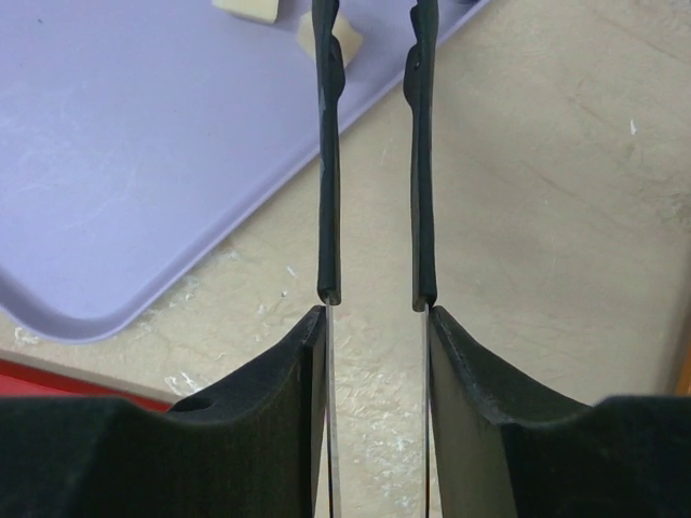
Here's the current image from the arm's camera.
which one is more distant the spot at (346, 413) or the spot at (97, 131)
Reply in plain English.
Seen from the camera, of the spot at (346, 413) and the spot at (97, 131) the further one is the spot at (346, 413).
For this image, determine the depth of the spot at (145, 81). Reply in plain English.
The range from the camera to the spot at (145, 81) is 0.224 meters.
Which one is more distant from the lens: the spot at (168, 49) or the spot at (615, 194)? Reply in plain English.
Between the spot at (168, 49) and the spot at (615, 194), the greater distance from the camera belongs to the spot at (615, 194).
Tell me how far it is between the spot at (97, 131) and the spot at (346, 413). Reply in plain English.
The vector from the spot at (97, 131) to the spot at (346, 413) has a length of 0.192 meters.
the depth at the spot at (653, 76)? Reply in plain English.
The spot at (653, 76) is at a depth of 0.249 meters.
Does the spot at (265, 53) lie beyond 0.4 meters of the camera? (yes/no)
No.
